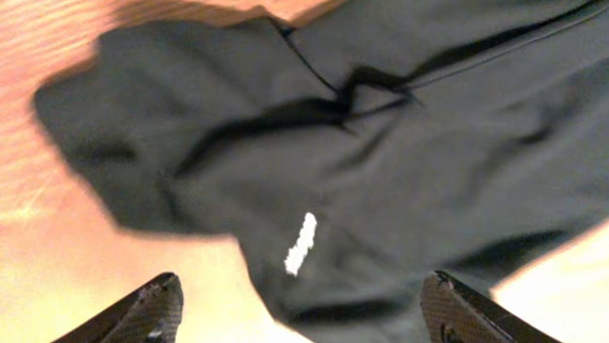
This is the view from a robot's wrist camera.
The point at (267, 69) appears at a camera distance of 0.239 m.
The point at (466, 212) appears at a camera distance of 0.286 m.
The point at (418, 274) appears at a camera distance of 0.297 m.
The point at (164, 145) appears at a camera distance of 0.244 m.
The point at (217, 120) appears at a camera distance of 0.236 m.
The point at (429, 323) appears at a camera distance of 0.092 m.
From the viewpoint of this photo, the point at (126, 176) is 0.249 m away.
